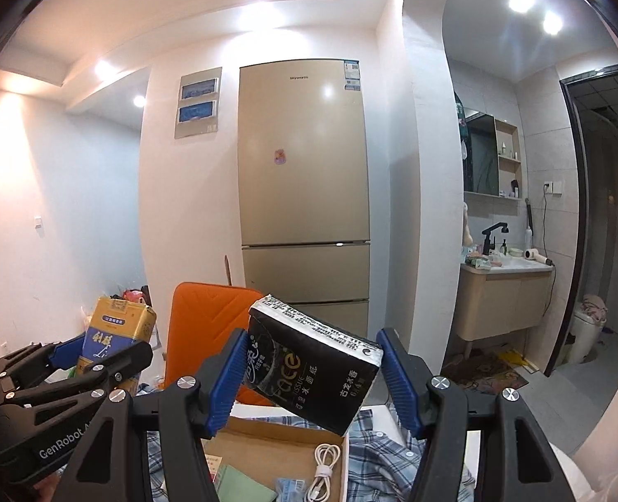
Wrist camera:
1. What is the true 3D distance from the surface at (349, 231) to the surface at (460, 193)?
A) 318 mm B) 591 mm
B) 591 mm
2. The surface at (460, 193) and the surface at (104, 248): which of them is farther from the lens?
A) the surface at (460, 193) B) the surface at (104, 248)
B) the surface at (104, 248)
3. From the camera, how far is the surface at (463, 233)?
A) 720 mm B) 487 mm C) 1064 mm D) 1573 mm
C) 1064 mm
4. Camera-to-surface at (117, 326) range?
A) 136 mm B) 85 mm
A) 136 mm
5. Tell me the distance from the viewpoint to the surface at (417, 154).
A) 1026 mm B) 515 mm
A) 1026 mm
